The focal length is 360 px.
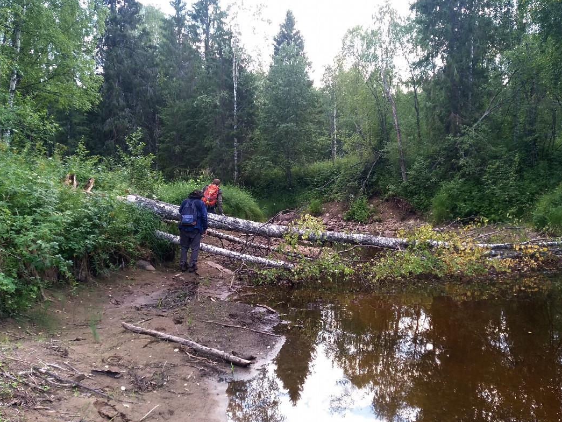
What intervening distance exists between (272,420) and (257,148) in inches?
891

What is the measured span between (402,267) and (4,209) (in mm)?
7044

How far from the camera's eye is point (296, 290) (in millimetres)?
7901

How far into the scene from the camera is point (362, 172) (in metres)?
21.6

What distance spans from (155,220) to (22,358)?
5133 mm

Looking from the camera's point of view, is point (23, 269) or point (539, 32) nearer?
point (23, 269)

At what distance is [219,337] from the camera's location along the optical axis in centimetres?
514

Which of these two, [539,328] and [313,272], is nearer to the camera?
[539,328]

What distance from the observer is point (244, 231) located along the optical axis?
894 centimetres

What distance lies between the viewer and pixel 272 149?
24.3 metres

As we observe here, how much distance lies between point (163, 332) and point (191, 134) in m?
24.0

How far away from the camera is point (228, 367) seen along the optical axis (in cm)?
436

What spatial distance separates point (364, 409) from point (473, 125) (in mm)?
16137

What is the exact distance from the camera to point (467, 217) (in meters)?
15.6

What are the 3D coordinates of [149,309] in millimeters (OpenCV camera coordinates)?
(-2166, 1619, 5934)

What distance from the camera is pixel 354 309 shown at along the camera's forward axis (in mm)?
6619

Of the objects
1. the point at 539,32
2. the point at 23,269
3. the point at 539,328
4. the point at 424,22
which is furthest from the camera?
the point at 424,22

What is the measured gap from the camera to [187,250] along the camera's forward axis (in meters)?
8.24

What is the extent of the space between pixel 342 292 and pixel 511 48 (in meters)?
16.7

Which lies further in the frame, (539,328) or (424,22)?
(424,22)

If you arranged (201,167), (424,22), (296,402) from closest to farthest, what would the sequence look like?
(296,402) < (424,22) < (201,167)

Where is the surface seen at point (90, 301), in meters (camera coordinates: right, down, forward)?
(-3.11, 1.46, 5.85)

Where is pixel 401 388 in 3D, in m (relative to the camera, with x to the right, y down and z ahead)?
(1.34, 1.97, 3.98)
